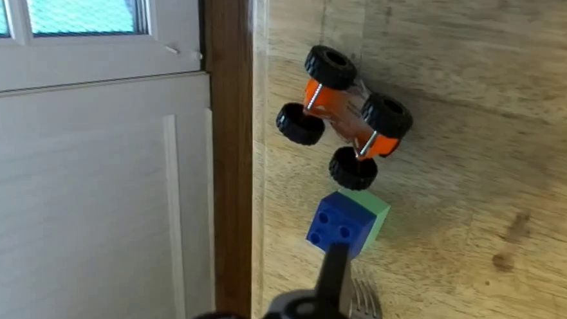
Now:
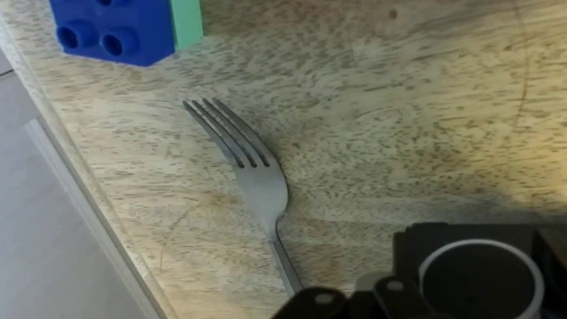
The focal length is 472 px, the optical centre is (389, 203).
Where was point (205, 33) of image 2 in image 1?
[376, 239]
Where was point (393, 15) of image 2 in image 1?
[487, 283]
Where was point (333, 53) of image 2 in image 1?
[444, 283]
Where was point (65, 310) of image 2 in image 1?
[118, 275]
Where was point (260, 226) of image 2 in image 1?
out of view
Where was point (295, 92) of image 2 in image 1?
[411, 290]
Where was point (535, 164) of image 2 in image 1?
out of view
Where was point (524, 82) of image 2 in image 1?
out of view
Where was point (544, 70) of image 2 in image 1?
out of view
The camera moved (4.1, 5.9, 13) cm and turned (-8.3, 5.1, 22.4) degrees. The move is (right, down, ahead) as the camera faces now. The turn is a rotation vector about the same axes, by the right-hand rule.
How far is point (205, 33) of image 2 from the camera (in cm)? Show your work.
Match in image 1: (376, 239)
Lens distortion: small
Corrected for the turn = (376, 239) rotated by (8.3, -5.1, -22.4) degrees = (336, 183)
Parallax in y = 183 − 33 = 150 px
Pixels from centre = 183 − 203 = -20 px
Depth = (focal length × move down − pixels from centre × move ahead) / parallax = (472 × 5.9 − (-20) × 13) / 150 = (2784.8 − (-260)) / 150 = 3044.8 / 150 = 20.3 cm
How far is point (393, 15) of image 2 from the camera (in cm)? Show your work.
Match in image 1: (487, 283)
Lens distortion: small
Corrected for the turn = (487, 283) rotated by (8.3, -5.1, -22.4) degrees = (454, 181)
Parallax in y = 181 − 15 = 166 px
Pixels from centre = 181 − 203 = -22 px
Depth = (focal length × move down − pixels from centre × move ahead) / parallax = (472 × 5.9 − (-22) × 13) / 166 = (2784.8 − (-286)) / 166 = 3070.8 / 166 = 18.5 cm
